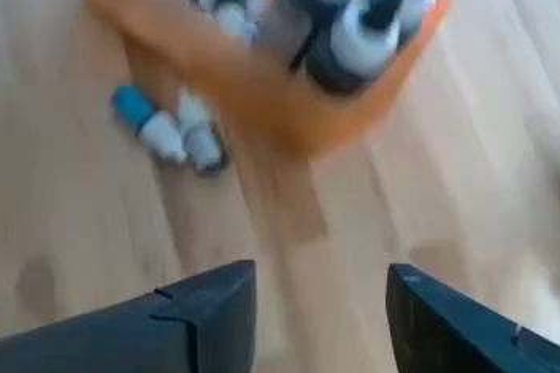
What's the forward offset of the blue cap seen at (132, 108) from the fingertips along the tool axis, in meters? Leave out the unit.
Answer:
0.167
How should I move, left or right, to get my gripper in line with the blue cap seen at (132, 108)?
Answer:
left
